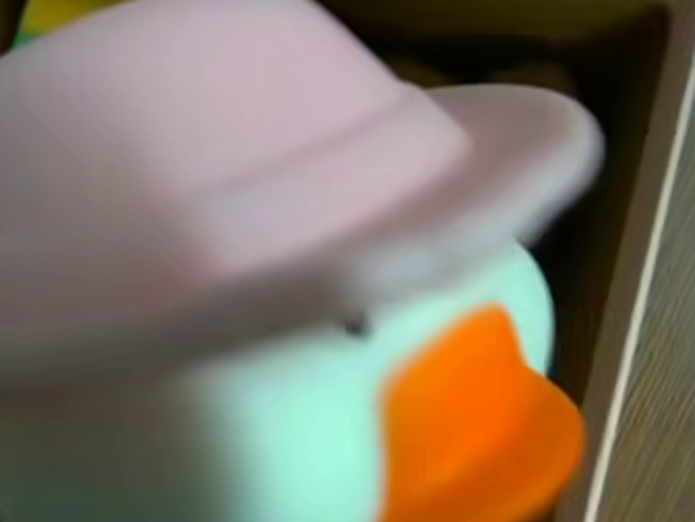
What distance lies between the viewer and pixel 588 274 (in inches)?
6.36

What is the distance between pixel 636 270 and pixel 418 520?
9.9cm

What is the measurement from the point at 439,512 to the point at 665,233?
0.212 meters

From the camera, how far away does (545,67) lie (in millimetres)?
192

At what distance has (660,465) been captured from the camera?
23.7cm

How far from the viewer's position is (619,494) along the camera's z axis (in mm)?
236

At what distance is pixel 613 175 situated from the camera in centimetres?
16.3

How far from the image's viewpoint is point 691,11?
14.6cm

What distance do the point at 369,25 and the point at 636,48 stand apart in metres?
0.073

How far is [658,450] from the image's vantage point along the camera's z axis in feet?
0.780

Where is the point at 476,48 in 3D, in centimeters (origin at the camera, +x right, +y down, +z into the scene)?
(3.6, -6.0, 19.6)

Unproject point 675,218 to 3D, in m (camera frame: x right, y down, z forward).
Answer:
(0.114, -0.015, 0.247)

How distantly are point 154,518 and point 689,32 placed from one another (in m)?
0.141

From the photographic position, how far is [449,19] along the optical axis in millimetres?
186

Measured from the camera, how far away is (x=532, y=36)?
18.3cm

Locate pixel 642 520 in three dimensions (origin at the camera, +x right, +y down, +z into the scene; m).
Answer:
(0.099, 0.088, 0.235)
